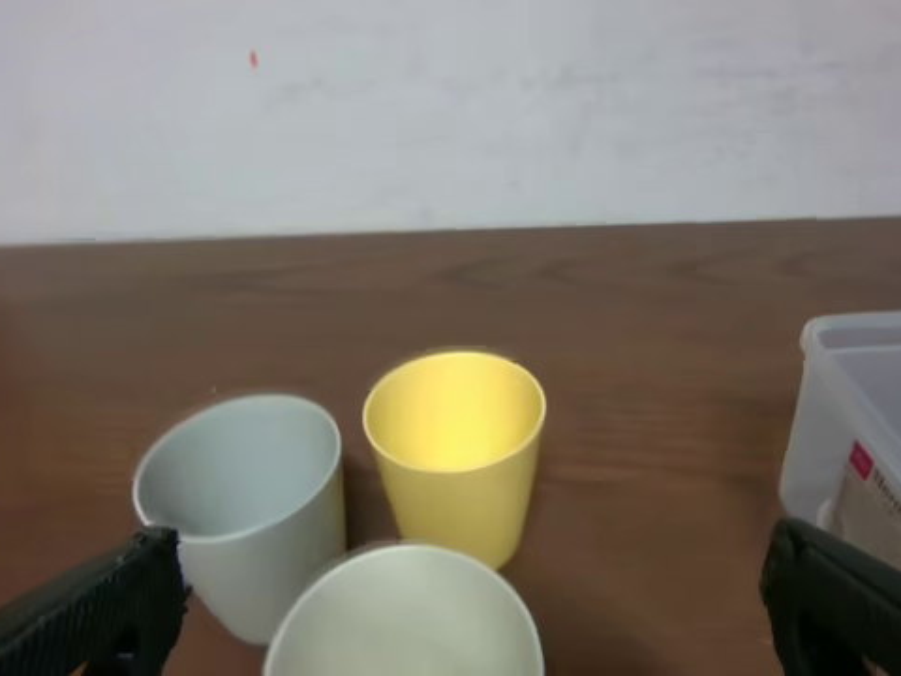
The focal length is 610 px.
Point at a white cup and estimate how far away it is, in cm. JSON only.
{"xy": [408, 611], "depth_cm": 20.9}
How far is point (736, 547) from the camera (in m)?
0.290
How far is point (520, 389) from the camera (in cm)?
27.5
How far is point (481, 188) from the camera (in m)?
0.581
